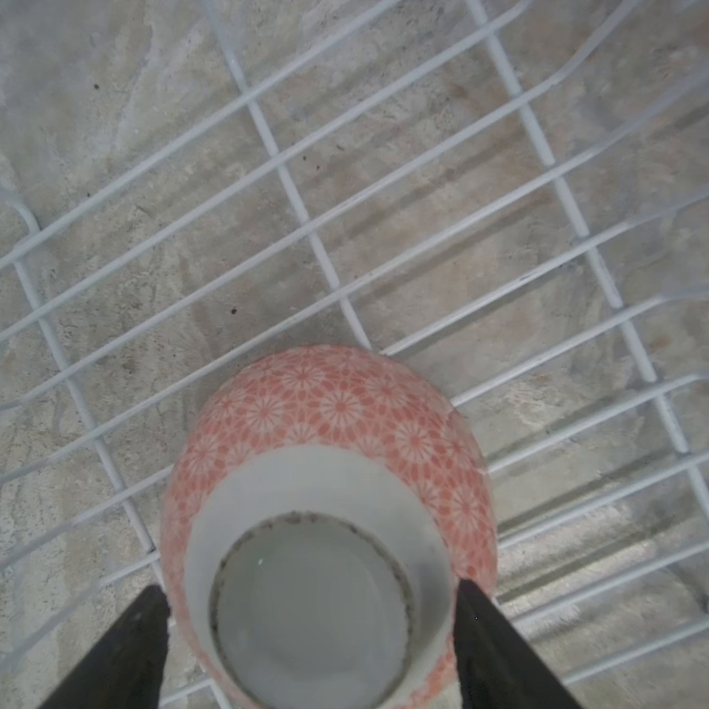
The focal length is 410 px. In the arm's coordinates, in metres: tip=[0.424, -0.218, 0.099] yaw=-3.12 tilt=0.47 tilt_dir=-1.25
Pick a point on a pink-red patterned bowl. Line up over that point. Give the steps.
Pink-red patterned bowl: pixel (330, 446)
Going straight down, the gripper lands at: (299, 609)
Gap right in the image ≈ 0.006 m
Gap up in the image ≈ 0.033 m
Image right, in the arm's axes = (cos(yaw), sin(yaw)) = (cos(-3.12), sin(-3.12)) = (-1.000, -0.022)
Image up, in the arm's axes = (-sin(yaw), cos(yaw)) = (0.022, -1.000)
Move = gap right × image right + gap up × image up = 0.006 × (-1.000, -0.022) + 0.033 × (0.022, -1.000) = (-0.005, -0.033) m
Target = tip + move = (0.424, -0.218) + (-0.005, -0.033) = (0.419, -0.251) m
Length of the move = √((-0.005)² + (-0.033)²) = 0.033 m
Lined up to begin with (within 0.02 m)? 0.033 ≥ 0.02, so no
